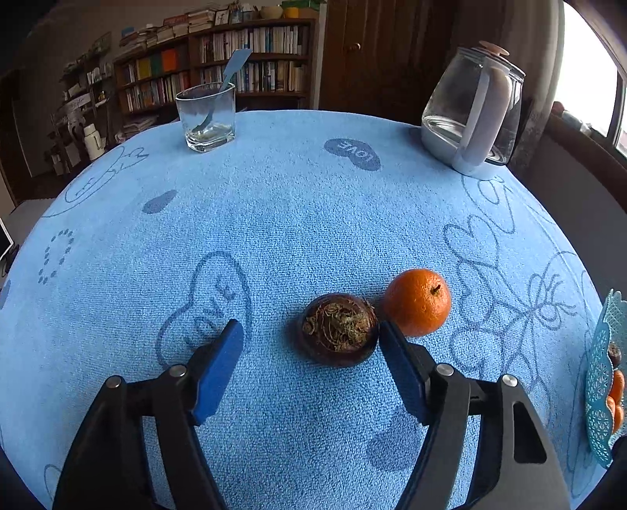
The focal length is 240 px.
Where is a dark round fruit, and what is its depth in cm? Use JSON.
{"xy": [338, 328], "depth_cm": 11.0}
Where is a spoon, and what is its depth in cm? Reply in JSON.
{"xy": [238, 59], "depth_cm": 16.9}
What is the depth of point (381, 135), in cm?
30.5
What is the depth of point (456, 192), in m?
0.229
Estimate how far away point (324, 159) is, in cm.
24.3
